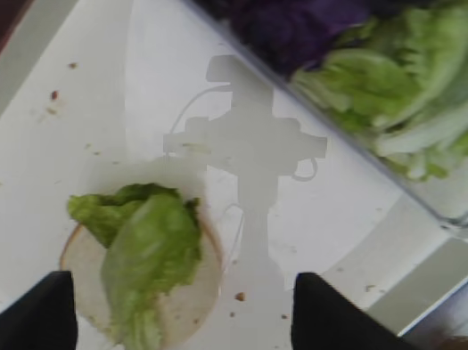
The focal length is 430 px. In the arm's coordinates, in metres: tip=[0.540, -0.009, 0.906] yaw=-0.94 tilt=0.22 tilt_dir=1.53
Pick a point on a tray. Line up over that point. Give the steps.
Tray: pixel (306, 207)
Going straight down, the gripper lands at: (222, 189)
Error right in the image ~ 0.047 m
Error up in the image ~ -0.008 m
Image right, in the arm's axes = (cos(yaw), sin(yaw)) = (cos(-0.94), sin(-0.94)) = (0.590, -0.808)
Image up, in the arm's axes = (-sin(yaw), cos(yaw)) = (0.808, 0.590)
Move = error right * image right + error up * image up = 0.047 * (0.590, -0.808) + (-0.008) * (0.808, 0.590) = (0.021, -0.043) m
Target = tip + move = (0.540, -0.009) + (0.021, -0.043) = (0.561, -0.052) m
Length of the move = sqrt(0.021**2 + (-0.043)**2) = 0.048 m
Already lined up (within 0.02 m)? 0.048 >= 0.02, so no
